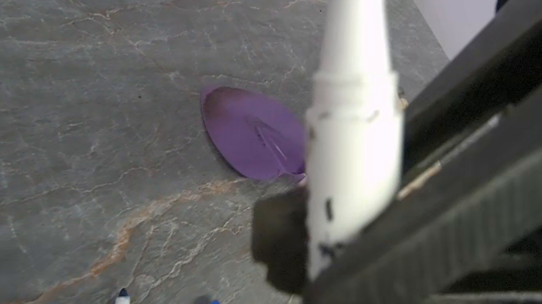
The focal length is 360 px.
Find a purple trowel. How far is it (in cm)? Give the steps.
Position in the image: (256, 133)
Opposite edges: (252, 92), (252, 178)
Apparent span = 178 - 92 = 86 px
Physical span ~ 7.4 cm
Distance = focal length * physical span / apparent span = 360 * 7.4 / 86 = 31.0 cm
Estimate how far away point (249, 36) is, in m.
0.384
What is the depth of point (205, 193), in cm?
26.8
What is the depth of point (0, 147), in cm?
20.9
